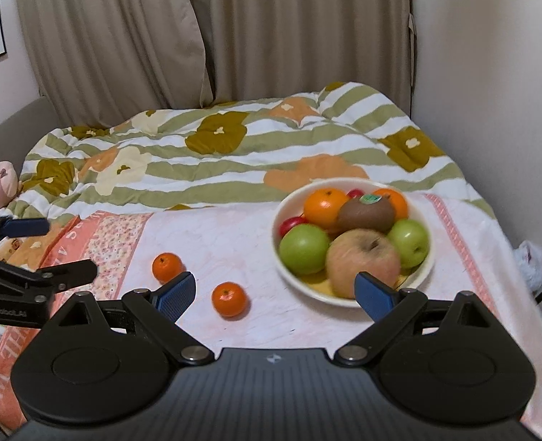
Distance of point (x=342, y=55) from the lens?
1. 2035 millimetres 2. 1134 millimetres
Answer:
2. 1134 millimetres
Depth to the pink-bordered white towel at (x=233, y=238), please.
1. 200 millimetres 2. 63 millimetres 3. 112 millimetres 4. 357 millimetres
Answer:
4. 357 millimetres
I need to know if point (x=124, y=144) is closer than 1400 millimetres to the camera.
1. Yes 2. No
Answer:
1. Yes
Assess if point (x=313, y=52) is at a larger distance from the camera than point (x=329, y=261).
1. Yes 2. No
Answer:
1. Yes
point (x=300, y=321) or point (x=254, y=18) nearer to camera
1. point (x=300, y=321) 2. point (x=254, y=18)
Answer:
1. point (x=300, y=321)
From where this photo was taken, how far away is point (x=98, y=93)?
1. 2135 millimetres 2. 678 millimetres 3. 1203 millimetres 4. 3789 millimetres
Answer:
3. 1203 millimetres
